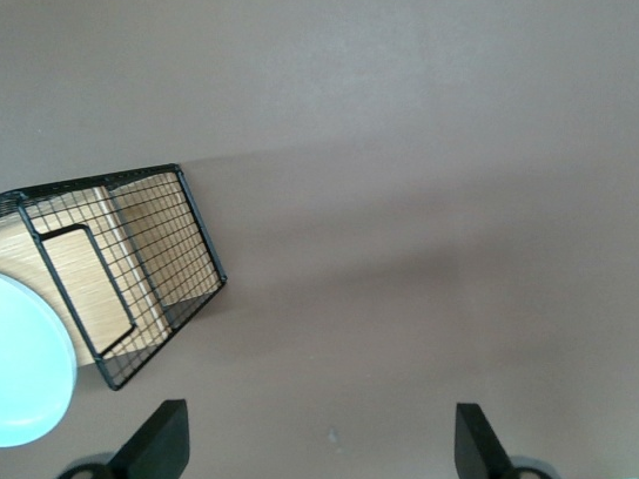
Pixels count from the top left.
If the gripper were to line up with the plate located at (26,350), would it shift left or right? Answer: left
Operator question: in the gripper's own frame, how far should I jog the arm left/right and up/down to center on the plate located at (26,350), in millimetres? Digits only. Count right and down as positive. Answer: -298, 65
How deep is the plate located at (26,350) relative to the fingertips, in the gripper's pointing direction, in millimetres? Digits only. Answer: 257
